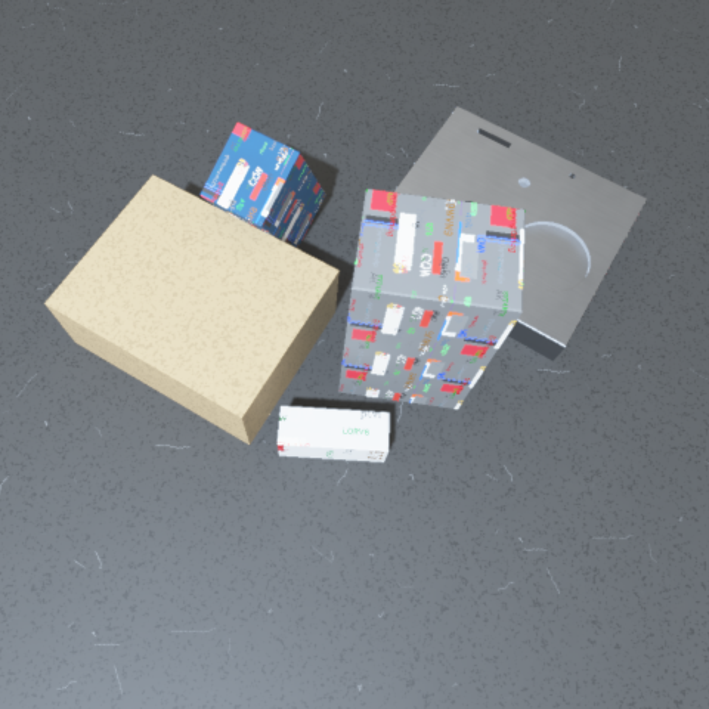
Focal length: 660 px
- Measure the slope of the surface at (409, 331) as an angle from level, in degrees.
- 90 deg
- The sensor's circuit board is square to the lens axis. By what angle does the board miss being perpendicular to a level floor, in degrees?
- 67 deg
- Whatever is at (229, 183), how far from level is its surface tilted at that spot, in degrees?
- 23 deg
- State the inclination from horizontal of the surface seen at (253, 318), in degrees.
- 0 deg
